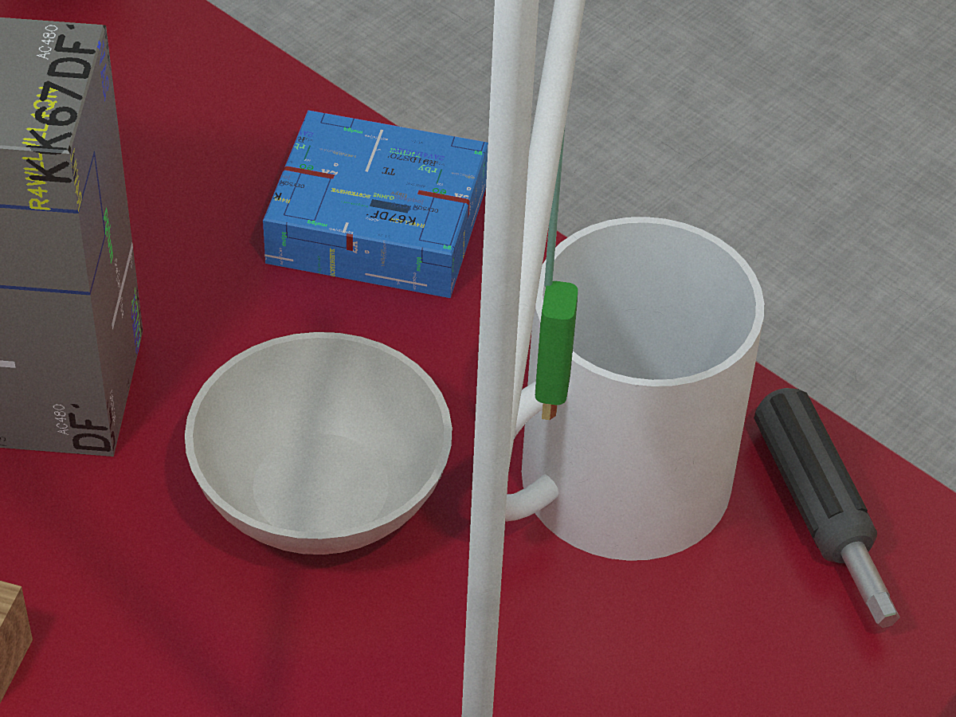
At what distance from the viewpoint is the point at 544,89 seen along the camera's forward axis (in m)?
0.606

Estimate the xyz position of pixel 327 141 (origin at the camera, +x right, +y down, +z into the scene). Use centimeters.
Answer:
(-6.4, -9.3, 97.5)

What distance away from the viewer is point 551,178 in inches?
23.48

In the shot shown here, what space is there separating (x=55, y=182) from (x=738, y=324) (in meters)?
0.256

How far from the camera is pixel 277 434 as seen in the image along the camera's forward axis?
0.894 meters

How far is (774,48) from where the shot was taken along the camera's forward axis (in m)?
2.012

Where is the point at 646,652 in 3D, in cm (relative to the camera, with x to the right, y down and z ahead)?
(6.2, 10.9, 84.0)

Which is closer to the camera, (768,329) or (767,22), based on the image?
(768,329)

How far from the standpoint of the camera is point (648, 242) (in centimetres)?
85.0

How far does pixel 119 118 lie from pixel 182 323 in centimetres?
12.9

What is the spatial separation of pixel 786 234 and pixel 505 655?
1.073m

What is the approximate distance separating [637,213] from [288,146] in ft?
2.911

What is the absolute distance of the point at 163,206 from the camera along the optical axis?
98.4 cm

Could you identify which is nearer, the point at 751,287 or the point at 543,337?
the point at 543,337

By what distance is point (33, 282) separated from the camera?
81.9cm

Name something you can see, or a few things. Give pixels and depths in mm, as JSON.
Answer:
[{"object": "mug", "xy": [640, 434], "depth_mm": 810}, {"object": "plug", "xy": [555, 346], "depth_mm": 709}]

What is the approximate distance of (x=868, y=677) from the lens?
0.835m

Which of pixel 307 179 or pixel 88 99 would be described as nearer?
pixel 88 99
